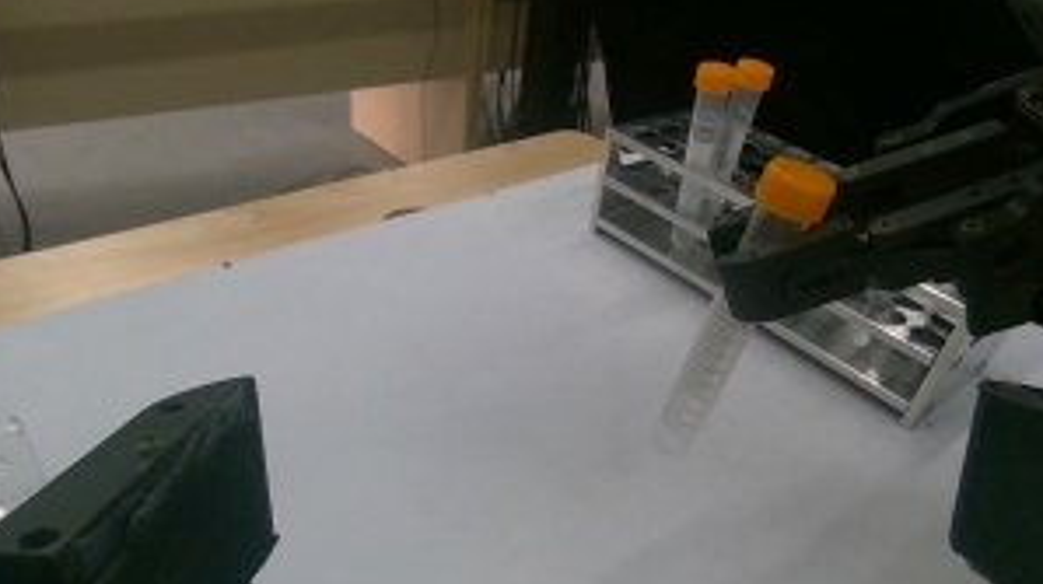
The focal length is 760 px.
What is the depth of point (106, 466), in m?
0.072
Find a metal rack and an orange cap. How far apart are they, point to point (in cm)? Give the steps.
Metal rack: at (890, 337), depth ≈ 38.5 cm
Orange cap: at (796, 187), depth ≈ 21.6 cm
Offset across the image ≈ 11.1 cm
Depth offset = 38.5 - 21.6 = 16.9 cm
Total distance = sqrt(offset across the image^2 + depth offset^2) = sqrt(11.1^2 + 16.9^2) = 20.2 cm
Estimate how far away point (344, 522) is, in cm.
30.4
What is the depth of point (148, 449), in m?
0.075
